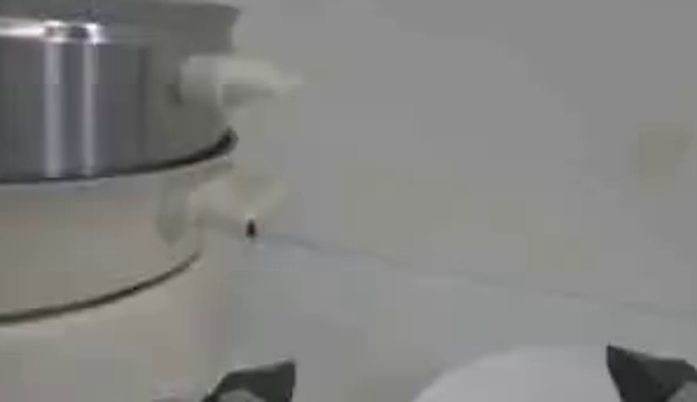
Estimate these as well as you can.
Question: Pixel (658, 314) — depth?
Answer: about 64.8 centimeters

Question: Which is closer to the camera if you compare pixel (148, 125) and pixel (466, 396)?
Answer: pixel (148, 125)

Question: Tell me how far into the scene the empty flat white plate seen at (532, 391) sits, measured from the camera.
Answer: about 45.5 centimeters

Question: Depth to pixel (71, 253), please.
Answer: about 32.8 centimeters

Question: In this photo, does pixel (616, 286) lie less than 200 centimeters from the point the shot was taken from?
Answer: yep

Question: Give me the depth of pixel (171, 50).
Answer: about 34.0 centimeters

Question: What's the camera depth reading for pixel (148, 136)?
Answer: about 34.1 centimeters

